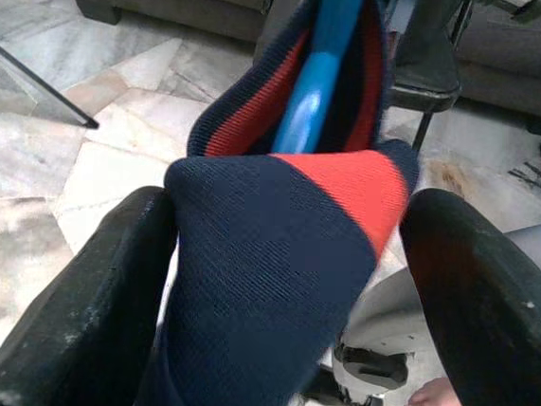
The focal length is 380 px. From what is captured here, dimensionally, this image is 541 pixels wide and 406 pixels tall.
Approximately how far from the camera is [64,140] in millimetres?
975

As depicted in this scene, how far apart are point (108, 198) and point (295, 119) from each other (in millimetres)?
899

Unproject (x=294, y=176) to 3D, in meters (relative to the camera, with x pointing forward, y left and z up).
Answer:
(0.079, -0.005, 0.005)

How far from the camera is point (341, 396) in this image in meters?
0.696

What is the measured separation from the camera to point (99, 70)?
1122mm

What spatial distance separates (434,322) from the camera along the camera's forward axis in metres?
0.085

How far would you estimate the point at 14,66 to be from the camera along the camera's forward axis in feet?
2.791

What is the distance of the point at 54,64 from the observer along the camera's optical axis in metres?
1.112

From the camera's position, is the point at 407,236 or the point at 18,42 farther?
the point at 18,42

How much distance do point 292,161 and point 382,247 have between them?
0.026m

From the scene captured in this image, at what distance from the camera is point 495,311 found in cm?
6.4

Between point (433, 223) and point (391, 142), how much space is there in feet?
0.068

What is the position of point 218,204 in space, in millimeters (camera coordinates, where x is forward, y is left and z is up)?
(78, 11, 0)

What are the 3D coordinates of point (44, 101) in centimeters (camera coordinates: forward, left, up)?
(102.9, 62.8, 28.2)

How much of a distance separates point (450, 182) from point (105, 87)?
1.027m

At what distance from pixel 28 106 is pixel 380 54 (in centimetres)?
117.1

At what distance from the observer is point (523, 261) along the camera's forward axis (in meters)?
0.070

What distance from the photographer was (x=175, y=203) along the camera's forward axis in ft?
0.288

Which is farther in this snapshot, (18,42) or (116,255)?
(18,42)

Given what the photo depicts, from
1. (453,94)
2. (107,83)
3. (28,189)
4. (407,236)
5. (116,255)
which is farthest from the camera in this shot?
(107,83)

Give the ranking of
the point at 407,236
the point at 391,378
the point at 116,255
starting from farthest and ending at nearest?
1. the point at 391,378
2. the point at 407,236
3. the point at 116,255

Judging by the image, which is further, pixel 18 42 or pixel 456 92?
pixel 18 42
